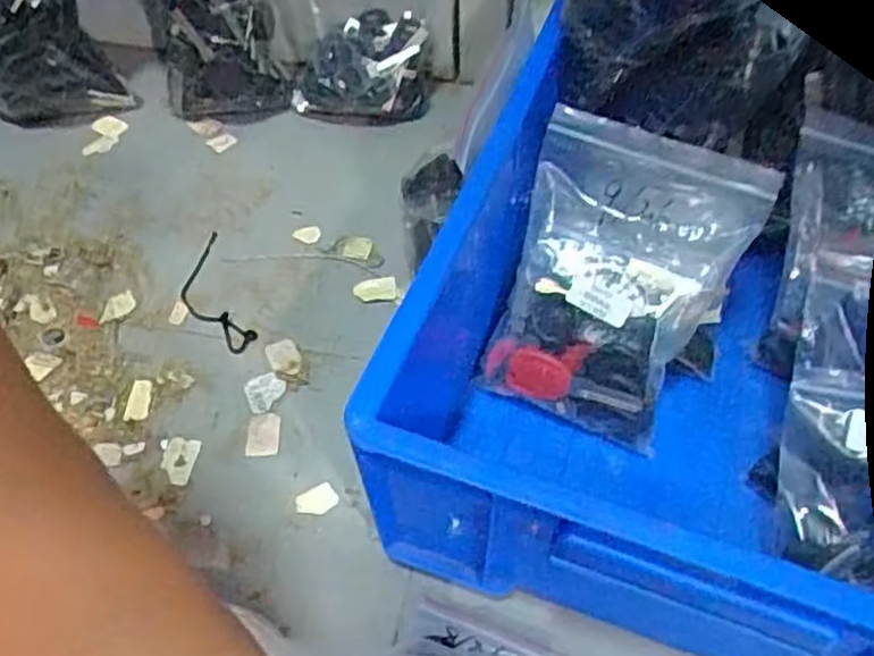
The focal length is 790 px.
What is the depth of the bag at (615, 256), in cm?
44.7
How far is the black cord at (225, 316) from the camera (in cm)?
54.5
